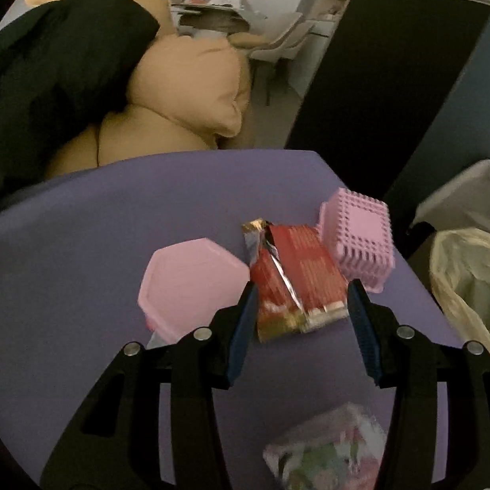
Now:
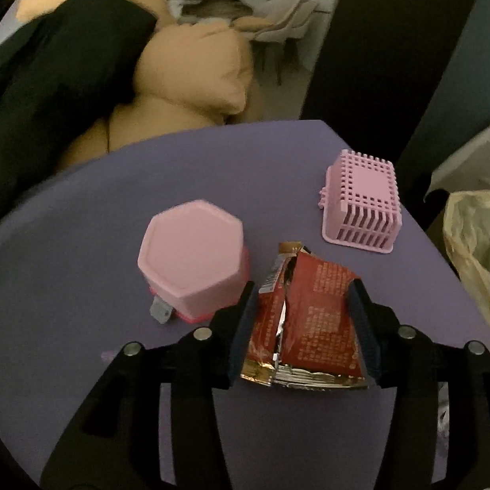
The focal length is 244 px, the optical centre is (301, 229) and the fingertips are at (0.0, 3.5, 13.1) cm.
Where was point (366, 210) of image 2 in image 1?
[360, 252]
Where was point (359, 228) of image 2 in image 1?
[353, 270]
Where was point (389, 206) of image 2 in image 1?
[382, 248]
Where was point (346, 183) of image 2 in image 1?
[343, 224]
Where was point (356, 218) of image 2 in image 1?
[351, 260]
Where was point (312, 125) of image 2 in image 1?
[306, 157]
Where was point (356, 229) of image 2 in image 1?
[350, 271]
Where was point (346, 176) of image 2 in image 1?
[343, 217]
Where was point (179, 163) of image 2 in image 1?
[173, 188]
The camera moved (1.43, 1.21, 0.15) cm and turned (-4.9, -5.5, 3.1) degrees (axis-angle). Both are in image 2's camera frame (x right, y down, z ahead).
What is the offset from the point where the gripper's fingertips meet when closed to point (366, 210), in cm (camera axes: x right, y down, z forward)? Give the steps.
Same point in image 1: (360, 252)
Lens distortion: small
With the camera's turn undone = (360, 252) rotated by (4.9, 5.5, -3.1) degrees = (386, 227)
Parallax in x = 386 − 366 = 20 px
Pixels from centre = 386 − 301 = 85 px
Depth = (focal length × move right − pixels from centre × move ahead) ÷ parallax = (244 × 1.43 − 85 × 0.15) ÷ 20 = (348.92 − 12.75) ÷ 20 = 336.17 ÷ 20 = 16.8 cm
Right of the camera ≈ 4.6 cm
Down from the camera ≈ -1.4 cm
From the fingertips = (right, down, depth) − fingertips = (4.6, -1.4, 16.8) − (0.0, 3.5, 13.1) = (4.6, -4.9, 3.7) cm
Between the fingers? no
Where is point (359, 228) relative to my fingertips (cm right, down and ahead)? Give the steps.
Same point in image 1: (353, 270)
Lens distortion: small
With the camera's turn undone = (353, 270) rotated by (4.9, 5.5, -3.1) degrees = (379, 246)
Parallax in x = 379 − 359 = 20 px
Pixels from centre = 379 − 301 = 78 px
Depth = (focal length × move right − pixels from centre × move ahead) ÷ parallax = (244 × 1.43 − 78 × 0.15) ÷ 20 = (348.92 − 11.7) ÷ 20 = 337.22 ÷ 20 = 16.9 cm
Right of the camera = (x − centre x) × depth ÷ focal length = (359 − 301) × 16.9 ÷ 244 = 4.0 cm
Down from the camera = (y − centre y) × depth ÷ focal length = (228 − 229) × 16.9 ÷ 244 = -0.1 cm
From the fingertips = (right, down, depth) − fingertips = (4.0, -0.1, 16.9) − (0.0, 3.5, 13.1) = (4.0, -3.6, 3.8) cm
Between the fingers? no
